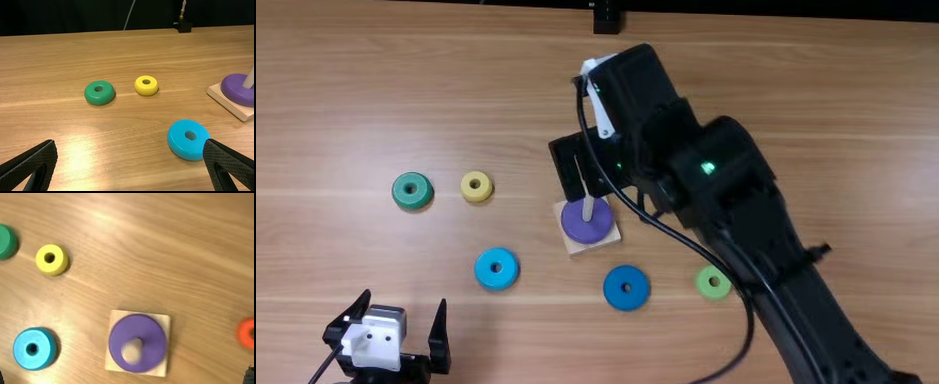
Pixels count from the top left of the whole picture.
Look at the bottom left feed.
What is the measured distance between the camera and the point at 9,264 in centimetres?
39.5

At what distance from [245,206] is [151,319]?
0.750ft

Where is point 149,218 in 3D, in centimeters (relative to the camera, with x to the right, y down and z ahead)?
(3.5, -10.9, 38.9)

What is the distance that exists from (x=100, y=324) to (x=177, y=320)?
114 mm

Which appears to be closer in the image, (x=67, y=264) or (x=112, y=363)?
(x=112, y=363)

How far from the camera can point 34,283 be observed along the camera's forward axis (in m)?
0.388

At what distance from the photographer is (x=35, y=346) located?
1.204 ft

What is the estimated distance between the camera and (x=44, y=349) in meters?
0.353

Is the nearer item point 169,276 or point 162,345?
point 162,345

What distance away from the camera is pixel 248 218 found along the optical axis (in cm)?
37.9

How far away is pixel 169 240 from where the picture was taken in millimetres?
382

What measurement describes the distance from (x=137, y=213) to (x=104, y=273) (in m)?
0.108

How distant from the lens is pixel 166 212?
0.389 m

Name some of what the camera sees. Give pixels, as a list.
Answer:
- orange ring (253, 344)

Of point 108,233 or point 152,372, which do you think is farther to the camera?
point 108,233

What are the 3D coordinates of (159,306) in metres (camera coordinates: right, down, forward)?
(0.047, 0.027, 0.370)

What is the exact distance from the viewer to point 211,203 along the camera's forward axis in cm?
38.6

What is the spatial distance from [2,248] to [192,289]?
29.6 cm
